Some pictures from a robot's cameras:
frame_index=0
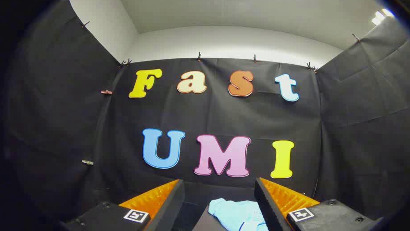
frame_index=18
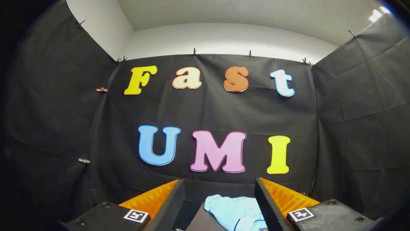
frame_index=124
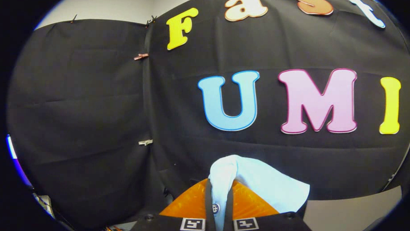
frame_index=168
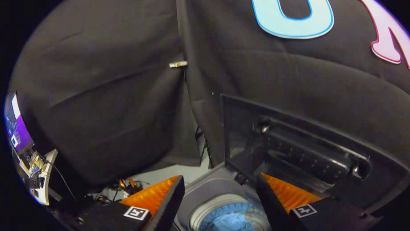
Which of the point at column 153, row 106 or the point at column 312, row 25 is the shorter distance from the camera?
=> the point at column 312, row 25
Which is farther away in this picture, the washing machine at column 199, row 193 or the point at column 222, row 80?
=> the point at column 222, row 80
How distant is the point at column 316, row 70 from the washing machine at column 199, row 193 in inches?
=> 20.3 in
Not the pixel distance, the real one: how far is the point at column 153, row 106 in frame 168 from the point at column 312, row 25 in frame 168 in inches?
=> 33.1 in
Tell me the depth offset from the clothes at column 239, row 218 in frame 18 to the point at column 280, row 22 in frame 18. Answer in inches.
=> 59.8 in
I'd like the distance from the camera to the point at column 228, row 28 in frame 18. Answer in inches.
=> 82.1 in
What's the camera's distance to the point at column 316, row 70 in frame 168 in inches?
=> 12.9 in
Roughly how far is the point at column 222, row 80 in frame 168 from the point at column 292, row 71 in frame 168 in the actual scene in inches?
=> 13.9 in
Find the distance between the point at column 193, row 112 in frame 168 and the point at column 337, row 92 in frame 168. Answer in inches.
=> 29.9 in
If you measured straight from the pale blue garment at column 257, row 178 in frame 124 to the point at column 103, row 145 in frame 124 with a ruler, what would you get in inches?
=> 36.0 in
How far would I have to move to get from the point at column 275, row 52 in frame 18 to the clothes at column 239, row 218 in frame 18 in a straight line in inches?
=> 89.4 in
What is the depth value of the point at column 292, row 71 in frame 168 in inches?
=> 15.7 in
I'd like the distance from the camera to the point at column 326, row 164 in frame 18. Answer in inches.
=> 26.0 in
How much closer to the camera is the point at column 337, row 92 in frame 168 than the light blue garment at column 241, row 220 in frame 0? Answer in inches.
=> 2.0 in
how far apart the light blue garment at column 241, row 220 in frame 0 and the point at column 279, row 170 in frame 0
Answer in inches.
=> 22.3 in
